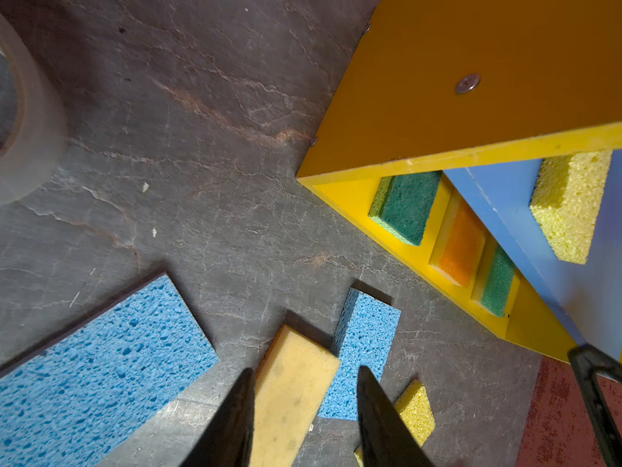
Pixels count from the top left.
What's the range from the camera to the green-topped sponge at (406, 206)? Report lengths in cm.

27.7

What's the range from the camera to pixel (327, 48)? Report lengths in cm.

24.7

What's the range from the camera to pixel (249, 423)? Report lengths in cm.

8.4

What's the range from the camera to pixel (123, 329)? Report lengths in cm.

16.3

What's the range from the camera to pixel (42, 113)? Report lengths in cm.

11.6

